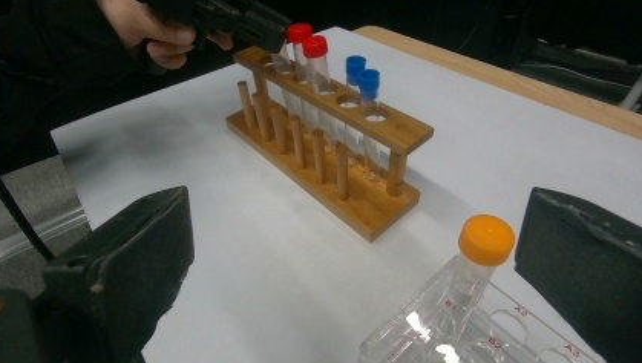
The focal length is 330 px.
- Does the photo show an orange screw cap? (Y/N)
- Y
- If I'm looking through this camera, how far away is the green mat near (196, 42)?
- I don't see any green mat in this image.
- From the camera's viewpoint, is point (420, 25) closer in than point (137, 313)? (Y/N)
- N
